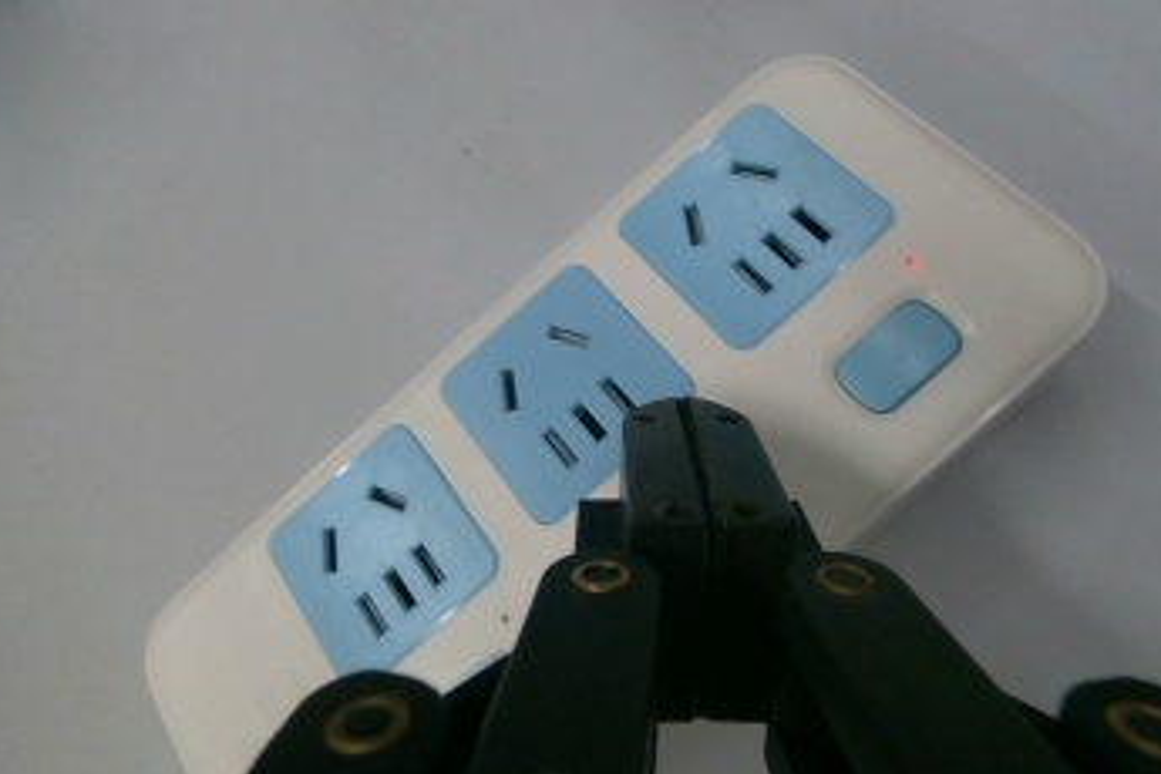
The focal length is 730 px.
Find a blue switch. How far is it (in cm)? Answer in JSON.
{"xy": [900, 355], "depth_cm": 10.9}
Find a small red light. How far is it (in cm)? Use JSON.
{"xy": [910, 264], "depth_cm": 11.2}
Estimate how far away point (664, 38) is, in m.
0.171
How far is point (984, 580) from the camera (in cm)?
12.3
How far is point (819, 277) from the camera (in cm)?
11.6
